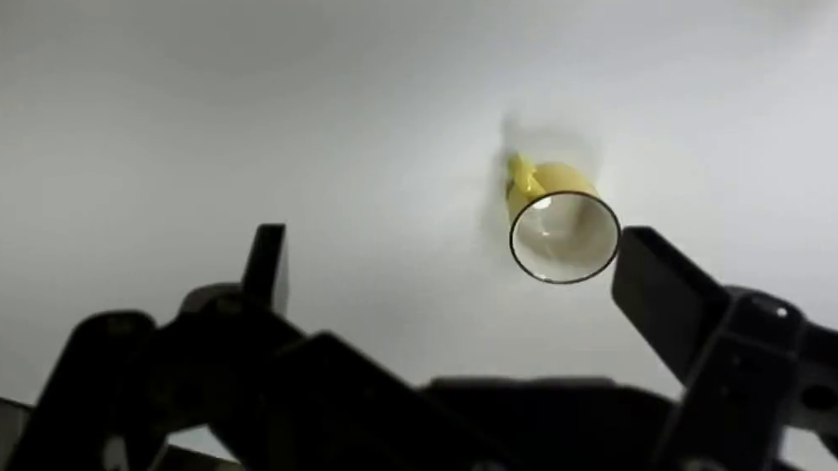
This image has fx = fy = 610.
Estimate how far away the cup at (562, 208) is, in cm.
56.9
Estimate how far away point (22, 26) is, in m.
0.631
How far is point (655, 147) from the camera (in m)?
0.577
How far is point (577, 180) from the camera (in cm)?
55.4
